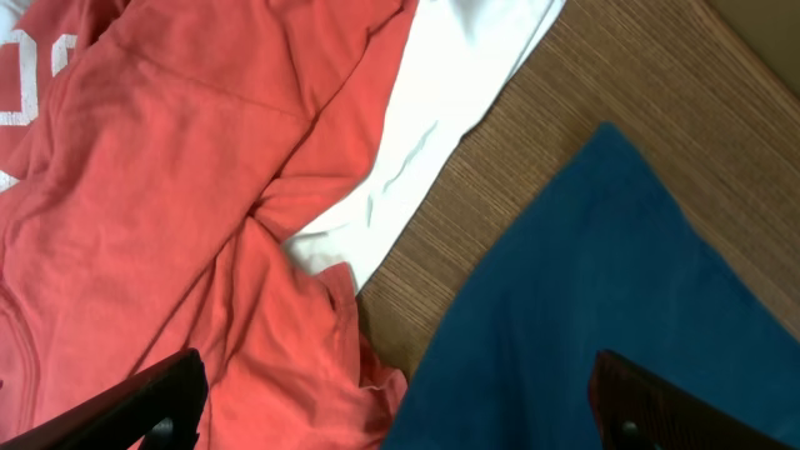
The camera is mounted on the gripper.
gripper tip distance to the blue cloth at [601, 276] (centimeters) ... 21.7
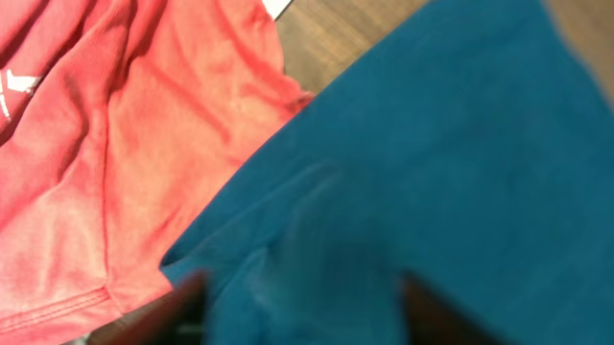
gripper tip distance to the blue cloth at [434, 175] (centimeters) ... 14.5
